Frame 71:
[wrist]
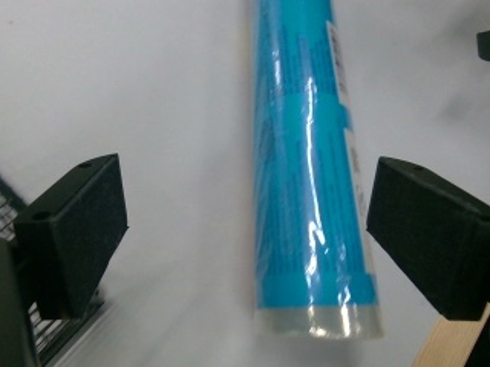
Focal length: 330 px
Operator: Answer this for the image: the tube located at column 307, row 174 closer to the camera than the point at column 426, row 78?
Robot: yes
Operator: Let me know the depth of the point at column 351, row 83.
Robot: 25.9 centimeters
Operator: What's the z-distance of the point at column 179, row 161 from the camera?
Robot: 22.3 centimeters
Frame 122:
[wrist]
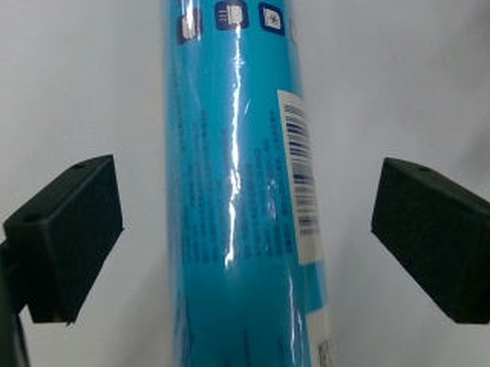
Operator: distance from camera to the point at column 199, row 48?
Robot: 11.9 centimeters
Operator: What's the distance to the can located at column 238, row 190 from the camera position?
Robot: 10.8 centimeters
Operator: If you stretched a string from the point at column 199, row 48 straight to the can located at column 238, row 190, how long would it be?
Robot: 5.4 centimeters
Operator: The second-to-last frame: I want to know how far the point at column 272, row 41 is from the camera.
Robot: 20.5 centimeters
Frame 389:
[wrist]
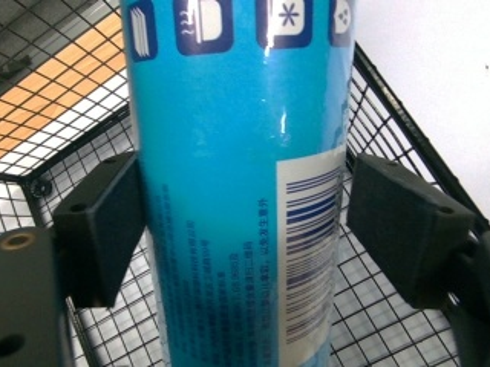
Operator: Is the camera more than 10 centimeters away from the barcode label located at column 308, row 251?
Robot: no
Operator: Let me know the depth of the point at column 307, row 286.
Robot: 8.1 centimeters
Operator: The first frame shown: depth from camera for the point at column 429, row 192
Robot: 8.2 centimeters
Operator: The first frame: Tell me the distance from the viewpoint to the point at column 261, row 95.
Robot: 20.0 centimeters
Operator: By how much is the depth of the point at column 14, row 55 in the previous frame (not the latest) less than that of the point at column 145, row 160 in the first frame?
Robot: 4.9 centimeters
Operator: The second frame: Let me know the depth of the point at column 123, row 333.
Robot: 15.0 centimeters
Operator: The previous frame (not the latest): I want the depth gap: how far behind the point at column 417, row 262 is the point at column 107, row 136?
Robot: 7.8 centimeters
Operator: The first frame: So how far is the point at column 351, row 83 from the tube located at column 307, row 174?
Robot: 12.7 centimeters
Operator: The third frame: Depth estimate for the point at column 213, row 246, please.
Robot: 7.3 centimeters
